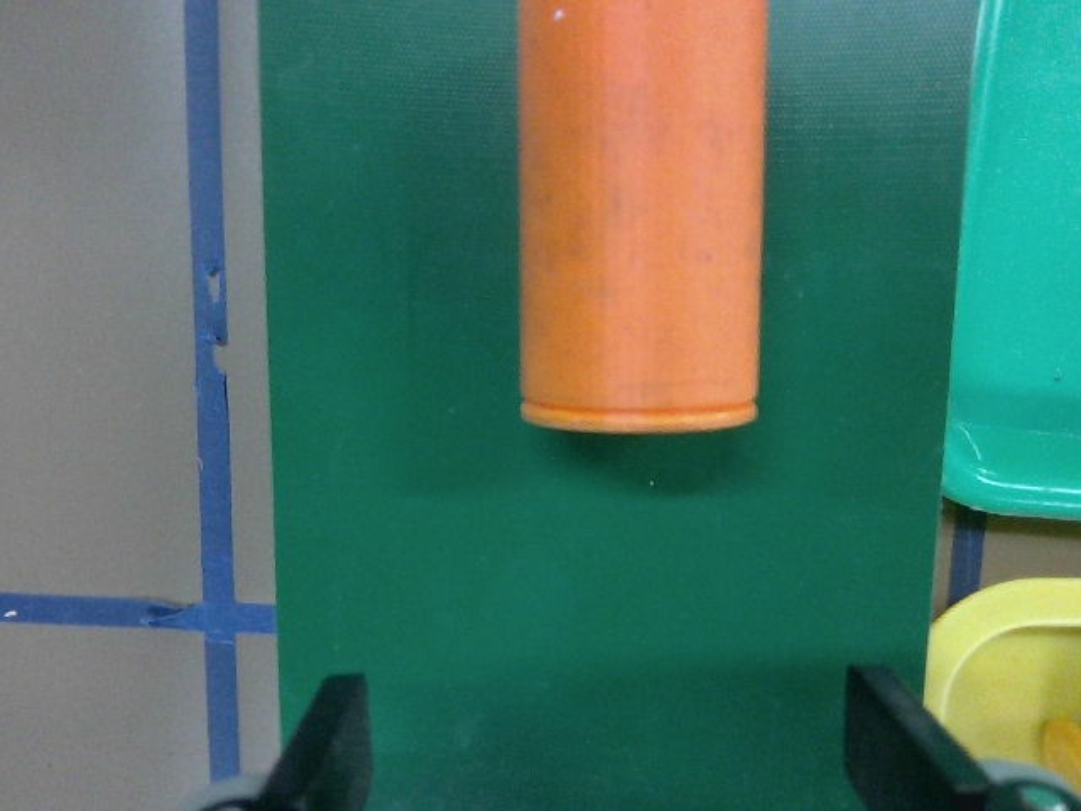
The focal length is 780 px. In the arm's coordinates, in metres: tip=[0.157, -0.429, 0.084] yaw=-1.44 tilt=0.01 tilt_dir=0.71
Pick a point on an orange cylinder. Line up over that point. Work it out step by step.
Orange cylinder: pixel (644, 93)
Spot straight below the gripper: (597, 653)
Offset right in the image ~ 0.007 m
Offset up in the image ~ 0.114 m
Image right, in the arm's axes = (cos(yaw), sin(yaw)) = (cos(-1.44), sin(-1.44)) = (0.130, -0.991)
Image up, in the arm's axes = (-sin(yaw), cos(yaw)) = (0.991, 0.130)
Move = offset right * image right + offset up * image up = 0.007 * (0.130, -0.991) + 0.114 * (0.991, 0.130) = (0.114, 0.008) m
Target = tip + move = (0.157, -0.429) + (0.114, 0.008) = (0.271, -0.421) m
Distance to move = sqrt(0.114**2 + 0.008**2) = 0.114 m
Lined up before the move (within 0.02 m)? 0.114 >= 0.02, so no
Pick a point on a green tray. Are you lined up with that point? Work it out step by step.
Green tray: pixel (1015, 375)
Spot straight below the gripper: (597, 653)
Offset right in the image ~ 0.132 m
Offset up in the image ~ 0.059 m
Image right, in the arm's axes = (cos(yaw), sin(yaw)) = (cos(-1.44), sin(-1.44)) = (0.130, -0.991)
Image up, in the arm's axes = (-sin(yaw), cos(yaw)) = (0.991, 0.130)
Move = offset right * image right + offset up * image up = 0.132 * (0.130, -0.991) + 0.059 * (0.991, 0.130) = (0.076, -0.123) m
Target = tip + move = (0.157, -0.429) + (0.076, -0.123) = (0.233, -0.552) m
Distance to move = sqrt(0.076**2 + (-0.123)**2) = 0.145 m
Lined up (within 0.02 m)? 0.145 >= 0.02, so no
